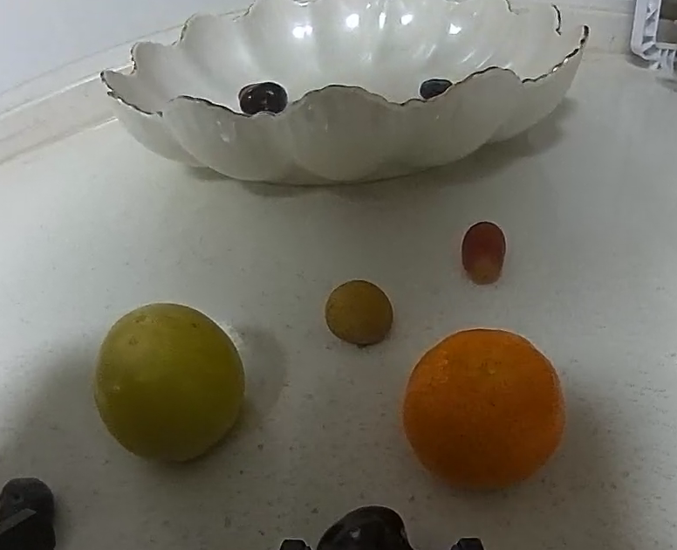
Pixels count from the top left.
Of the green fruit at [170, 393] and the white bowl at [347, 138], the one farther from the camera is the white bowl.
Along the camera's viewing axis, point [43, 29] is fifteen inches out.
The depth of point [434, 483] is six inches.
